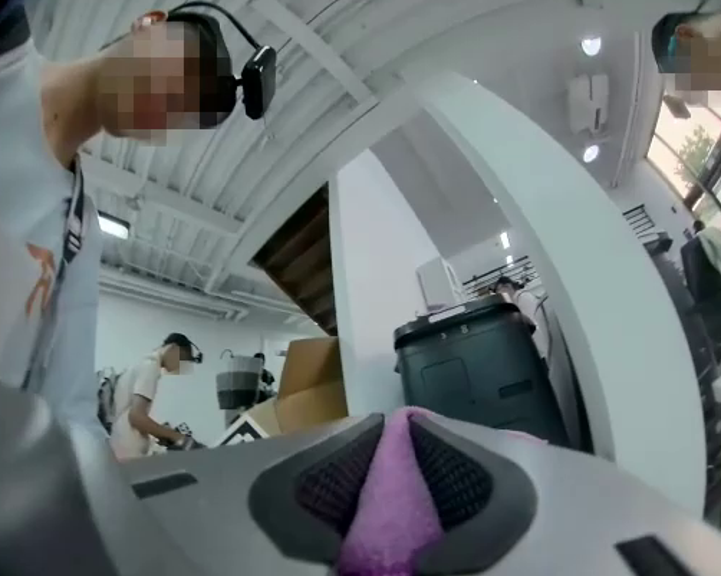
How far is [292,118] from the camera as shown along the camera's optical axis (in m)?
1.40

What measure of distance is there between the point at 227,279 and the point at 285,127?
1.96 meters

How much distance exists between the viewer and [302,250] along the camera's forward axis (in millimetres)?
2389

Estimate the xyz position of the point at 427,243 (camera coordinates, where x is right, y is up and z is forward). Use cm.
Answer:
(96.1, 66.4, 305.2)

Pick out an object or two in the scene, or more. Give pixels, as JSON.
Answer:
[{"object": "purple cloth", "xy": [382, 546]}]

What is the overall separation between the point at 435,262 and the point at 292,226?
1454mm

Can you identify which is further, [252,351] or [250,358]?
[252,351]

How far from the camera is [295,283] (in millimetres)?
2722

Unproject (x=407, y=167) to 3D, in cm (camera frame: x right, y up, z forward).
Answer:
(70.1, 197.2, 326.3)

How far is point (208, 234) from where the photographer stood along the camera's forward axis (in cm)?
222.3

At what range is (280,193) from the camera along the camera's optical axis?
5.562ft

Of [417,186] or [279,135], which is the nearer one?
[279,135]

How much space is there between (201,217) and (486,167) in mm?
2283

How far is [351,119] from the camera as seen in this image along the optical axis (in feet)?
4.18

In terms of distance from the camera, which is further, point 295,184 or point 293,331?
point 293,331

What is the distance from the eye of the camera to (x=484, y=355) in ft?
2.06

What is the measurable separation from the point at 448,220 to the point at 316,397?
4.26 m

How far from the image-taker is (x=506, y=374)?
22.50 inches
